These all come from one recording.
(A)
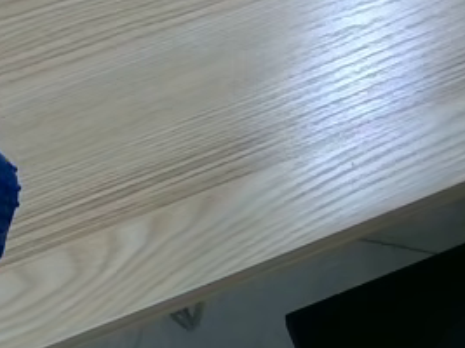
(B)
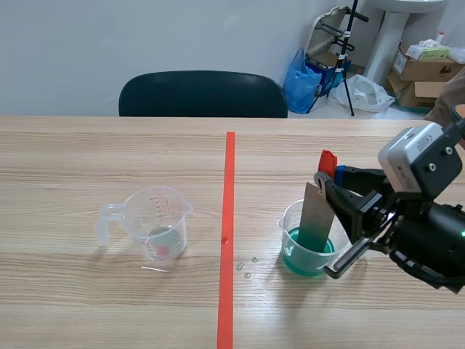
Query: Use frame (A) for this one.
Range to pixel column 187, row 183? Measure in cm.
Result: 27.6 cm
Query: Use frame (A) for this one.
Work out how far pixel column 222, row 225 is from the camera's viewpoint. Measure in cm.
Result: 26.7 cm
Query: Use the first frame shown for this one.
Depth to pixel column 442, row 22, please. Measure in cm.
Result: 29.9 cm
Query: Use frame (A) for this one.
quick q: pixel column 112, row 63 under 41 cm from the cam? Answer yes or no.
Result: yes
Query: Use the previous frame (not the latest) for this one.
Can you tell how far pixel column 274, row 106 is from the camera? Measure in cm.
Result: 28.8 cm
